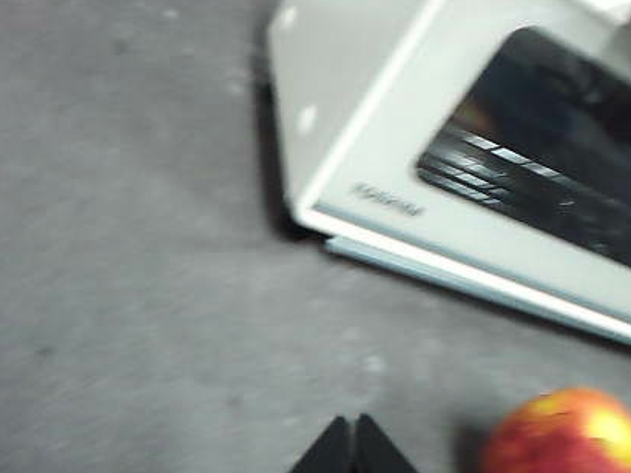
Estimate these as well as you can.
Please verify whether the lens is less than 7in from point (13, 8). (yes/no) no
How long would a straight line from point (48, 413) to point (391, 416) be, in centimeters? about 15.1cm
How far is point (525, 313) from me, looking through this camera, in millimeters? about 458mm
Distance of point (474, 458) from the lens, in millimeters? about 329mm
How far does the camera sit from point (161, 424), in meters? about 0.258m
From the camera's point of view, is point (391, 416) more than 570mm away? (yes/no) no
